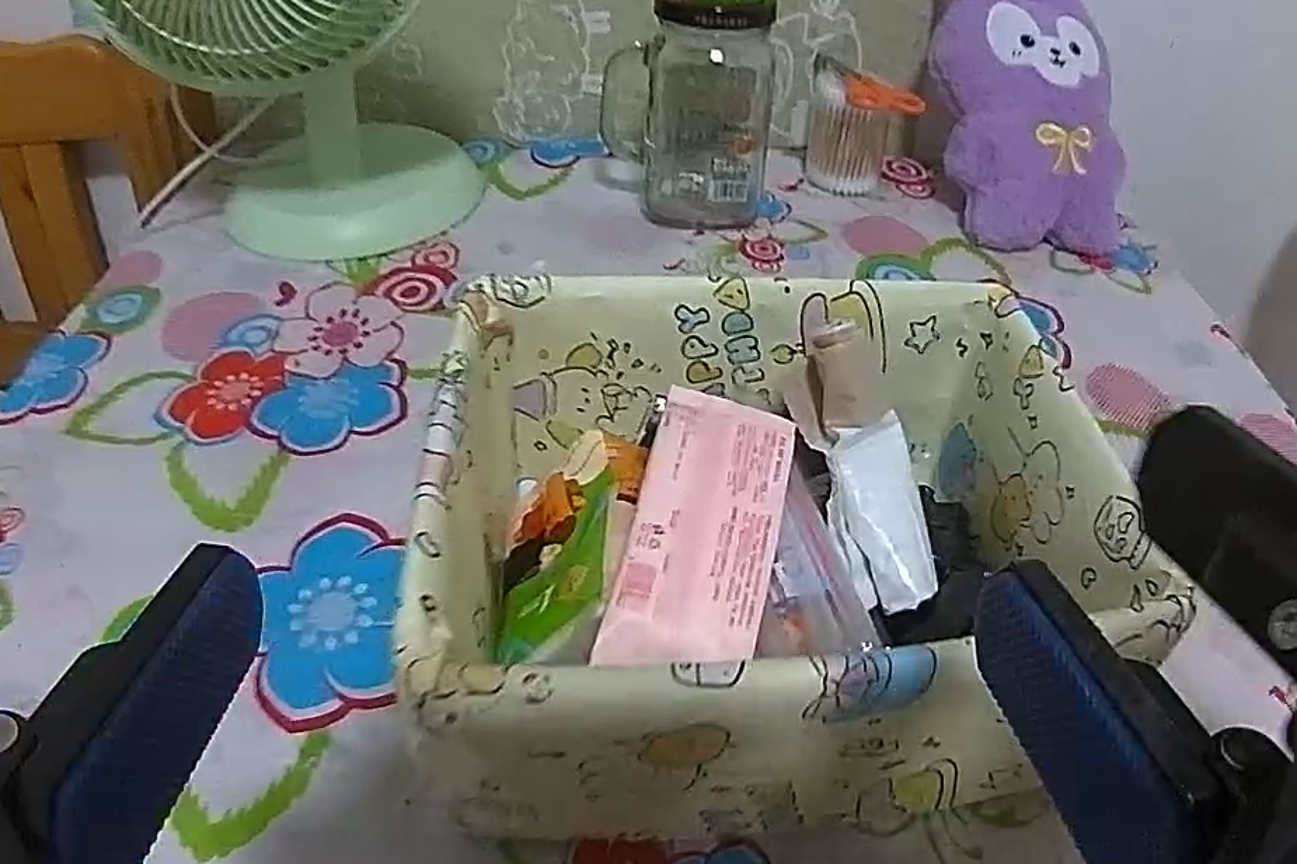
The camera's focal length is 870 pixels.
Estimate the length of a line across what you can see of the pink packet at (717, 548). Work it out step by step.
True size ≈ 3.8 cm
Edges: (634, 524), (771, 564)
Size in the image = sqrt((771 - 634)^2 + (564 - 524)^2) = 143 px
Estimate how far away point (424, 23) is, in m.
0.598
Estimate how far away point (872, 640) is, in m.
0.209
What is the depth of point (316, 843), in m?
0.208
